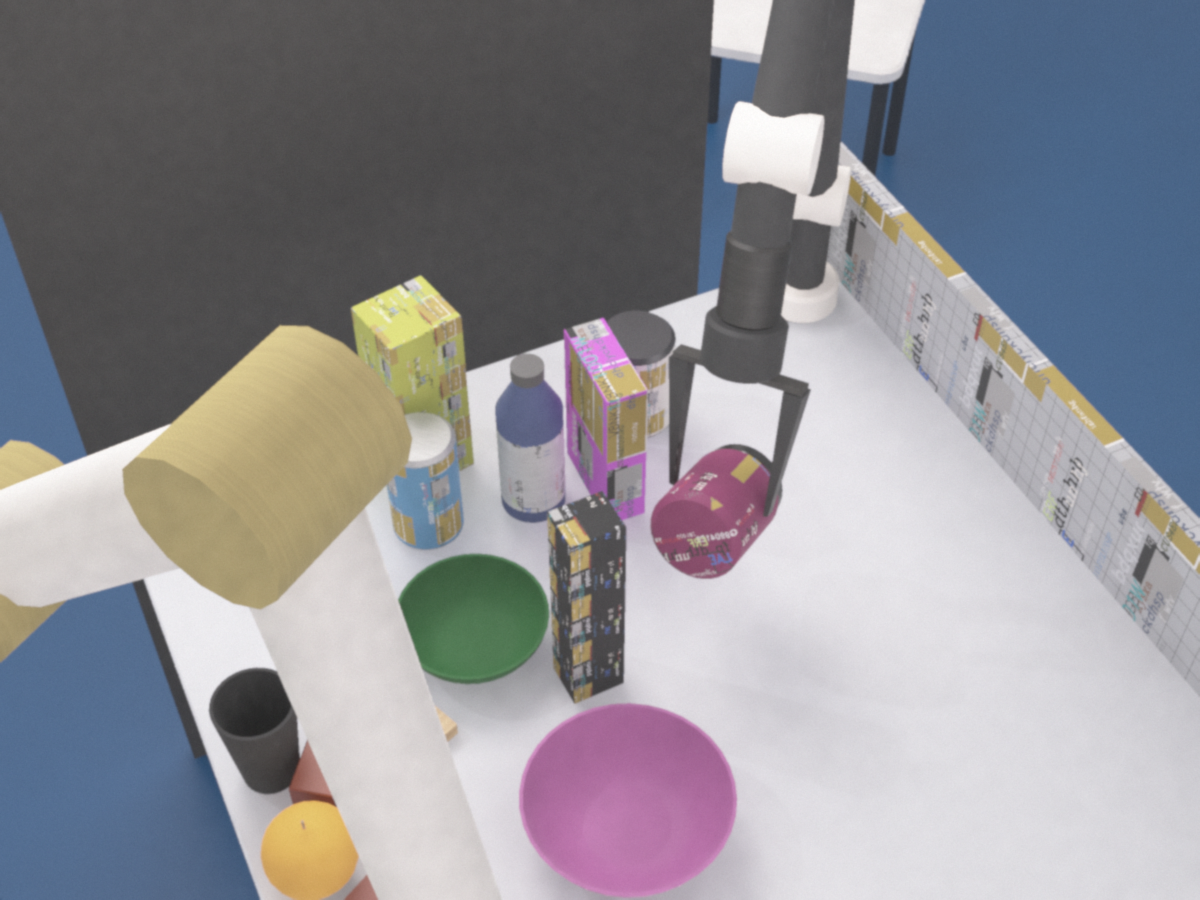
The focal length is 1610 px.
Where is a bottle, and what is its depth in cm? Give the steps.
Pixel: (530, 442)
Edge pixels: (497, 439), (563, 437)
Size in pixels = √((563 - 497)² + (439 - 437)²) = 66 px
Real size ≈ 5.9 cm
Distance from the camera = focal length · real size / size in pixels = 1610 · 5.9 / 66 = 143.9 cm
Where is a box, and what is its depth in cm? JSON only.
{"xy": [606, 417], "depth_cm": 139.6}
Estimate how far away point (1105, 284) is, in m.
3.070
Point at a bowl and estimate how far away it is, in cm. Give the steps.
Pixel: (474, 617)
Edge pixels: (457, 555), (499, 678)
Size in pixels = √((499 - 457)² + (678 - 555)²) = 130 px
Real size ≈ 12.0 cm
Distance from the camera = focal length · real size / size in pixels = 1610 · 12.0 / 130 = 148.6 cm
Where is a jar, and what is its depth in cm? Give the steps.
Pixel: (714, 512)
Edge pixels: (668, 562), (768, 460)
Size in pixels = √((768 - 668)² + (562 - 460)²) = 143 px
Real size ≈ 12.5 cm
Distance from the camera = focal length · real size / size in pixels = 1610 · 12.5 / 143 = 140.7 cm
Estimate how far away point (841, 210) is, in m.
1.591
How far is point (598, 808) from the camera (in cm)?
130.0
